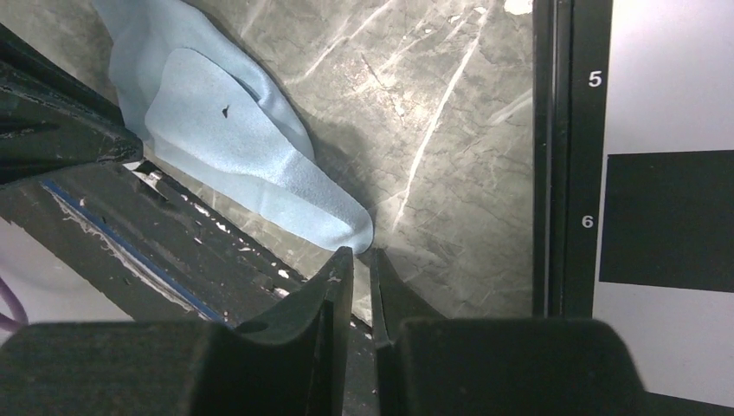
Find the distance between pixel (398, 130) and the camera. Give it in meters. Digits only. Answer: 0.130
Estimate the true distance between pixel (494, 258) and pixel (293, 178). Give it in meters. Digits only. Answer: 0.077
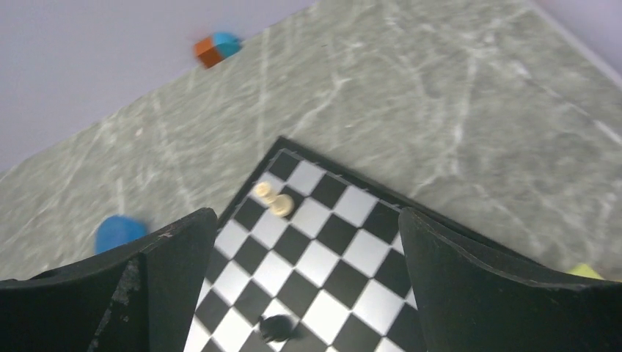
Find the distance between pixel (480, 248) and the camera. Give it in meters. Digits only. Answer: 0.093
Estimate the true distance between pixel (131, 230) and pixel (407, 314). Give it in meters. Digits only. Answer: 0.359
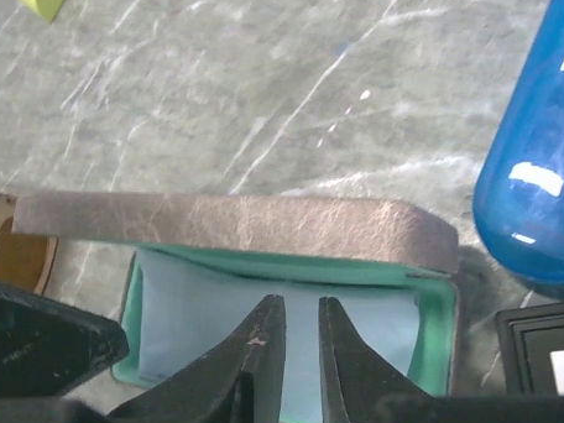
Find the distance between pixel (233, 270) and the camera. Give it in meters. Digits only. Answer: 0.234
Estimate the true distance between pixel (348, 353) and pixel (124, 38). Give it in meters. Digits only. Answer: 0.285
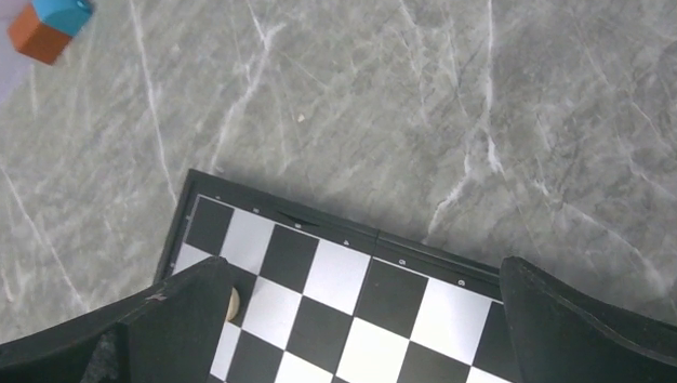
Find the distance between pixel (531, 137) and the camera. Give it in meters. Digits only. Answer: 0.259
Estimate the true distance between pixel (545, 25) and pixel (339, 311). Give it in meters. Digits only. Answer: 0.206
